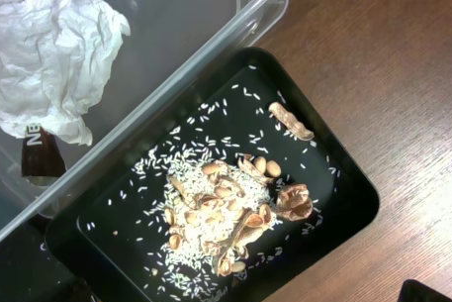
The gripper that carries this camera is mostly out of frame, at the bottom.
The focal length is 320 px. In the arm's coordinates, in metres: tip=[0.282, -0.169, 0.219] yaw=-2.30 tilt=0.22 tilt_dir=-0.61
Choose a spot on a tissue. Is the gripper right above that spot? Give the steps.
Tissue: pixel (34, 46)
Where the gripper would land: (249, 165)
Gap right in the picture ≈ -0.162 m
Gap up in the picture ≈ 0.100 m
Picture right, in the arm's axes = (cos(yaw), sin(yaw)) = (cos(-2.30), sin(-2.30)) = (-0.666, -0.746)
Picture up, in the arm's axes = (-sin(yaw), cos(yaw)) = (0.746, -0.666)
Move = gap right · picture right + gap up · picture up = -0.162 · (-0.666, -0.746) + 0.100 · (0.746, -0.666) = (0.182, 0.054) m
Target = tip + move = (0.282, -0.169) + (0.182, 0.054) = (0.464, -0.115) m
Length of the move = √(0.182² + 0.054²) = 0.190 m
Lined up (within 0.02 m)? 0.190 ≥ 0.02, so no
